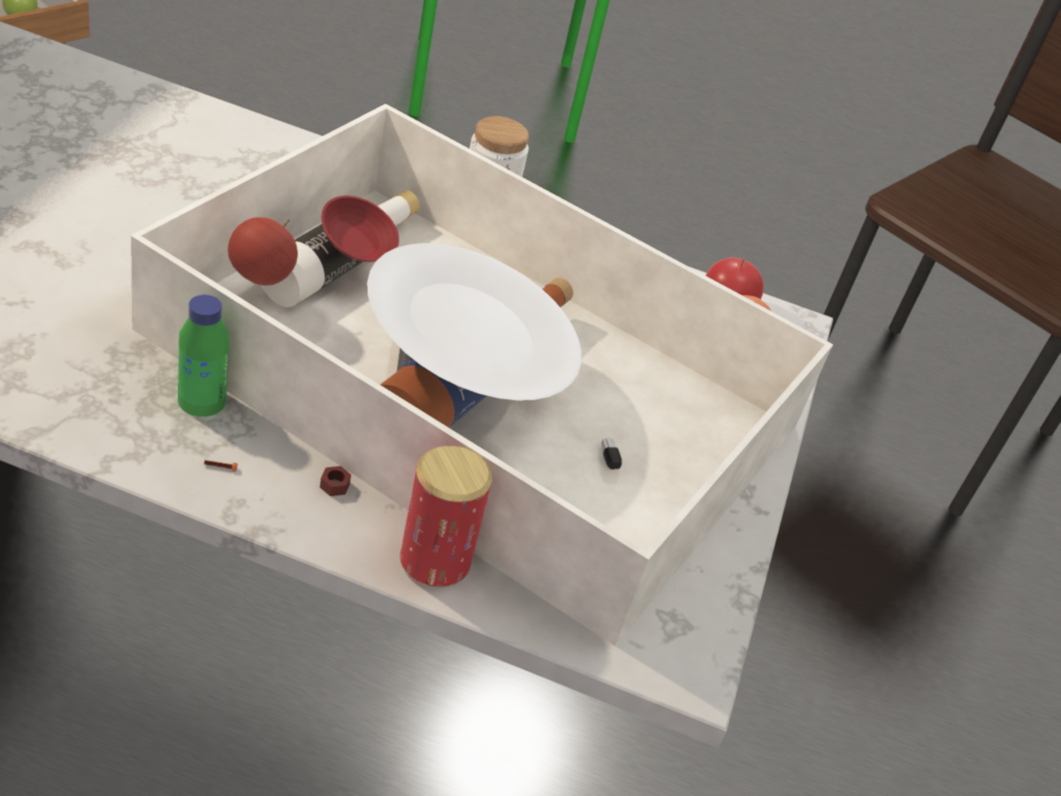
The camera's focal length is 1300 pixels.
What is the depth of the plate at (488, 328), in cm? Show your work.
Actual size: about 23.0 cm
Edge pixels: (371, 269), (577, 373)
Size in the image = sqrt((577 - 371)^2 + (373 - 269)^2) = 231 px
Distance from the camera = focal length * actual size / size in the image = 1300 * 23.0 / 231 = 129.4 cm
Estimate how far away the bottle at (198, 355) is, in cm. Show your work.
Actual size: about 4.6 cm
Edge pixels: (179, 355), (228, 356)
Size in the image = sqrt((228 - 179)^2 + (356 - 355)^2) = 49 px
Distance from the camera = focal length * actual size / size in the image = 1300 * 4.6 / 49 = 122.0 cm
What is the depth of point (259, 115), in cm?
169.9
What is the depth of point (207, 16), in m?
3.266
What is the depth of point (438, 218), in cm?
158.1
